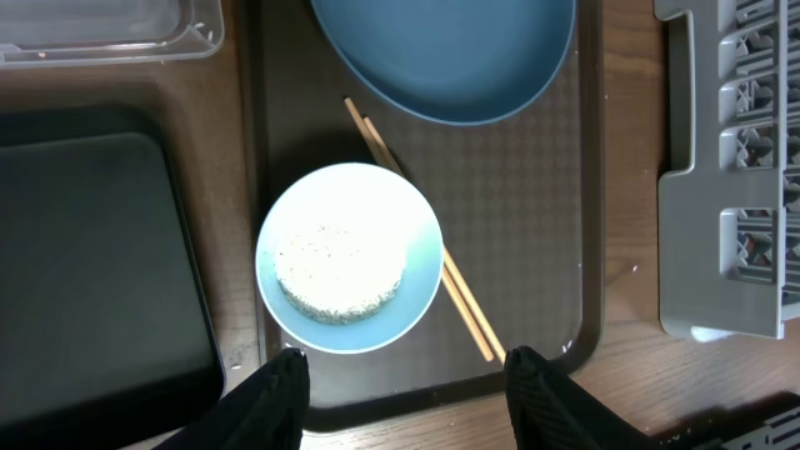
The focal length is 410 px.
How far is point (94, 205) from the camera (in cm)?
24.3
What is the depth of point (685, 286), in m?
0.393
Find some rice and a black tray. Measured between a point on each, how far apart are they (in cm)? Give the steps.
Rice: pixel (340, 264), depth ≈ 28.8 cm
Black tray: pixel (113, 374), depth ≈ 25.1 cm
Difference across the image ≈ 15.2 cm
Depth difference = 28.8 - 25.1 = 3.7 cm
Total distance = √(difference across the image² + depth difference²) = √(15.2² + 3.7²) = 15.6 cm
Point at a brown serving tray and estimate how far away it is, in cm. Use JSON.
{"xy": [506, 175], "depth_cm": 34.5}
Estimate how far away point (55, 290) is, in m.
0.239
